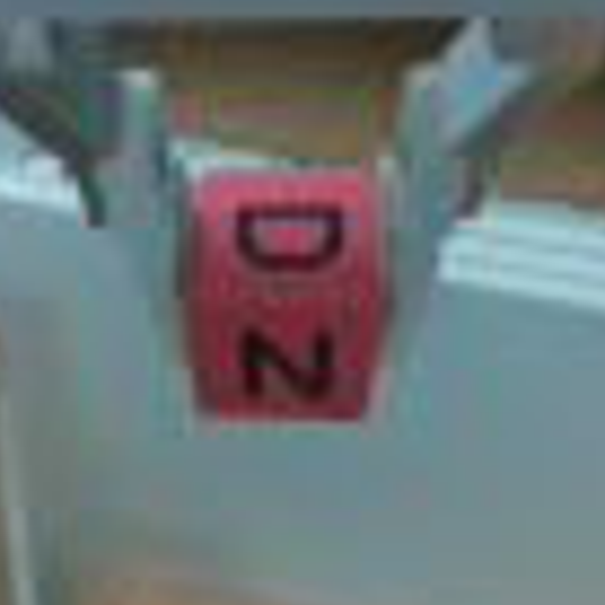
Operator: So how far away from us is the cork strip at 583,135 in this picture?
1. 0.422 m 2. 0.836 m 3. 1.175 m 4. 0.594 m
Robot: 1.
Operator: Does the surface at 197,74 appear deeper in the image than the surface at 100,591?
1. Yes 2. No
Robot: 2.
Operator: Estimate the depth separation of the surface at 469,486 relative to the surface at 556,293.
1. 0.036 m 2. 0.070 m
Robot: 2.
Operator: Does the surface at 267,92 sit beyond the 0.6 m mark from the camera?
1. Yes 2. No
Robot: 2.
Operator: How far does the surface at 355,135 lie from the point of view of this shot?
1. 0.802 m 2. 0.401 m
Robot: 2.
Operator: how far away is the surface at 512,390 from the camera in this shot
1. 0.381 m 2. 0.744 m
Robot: 1.
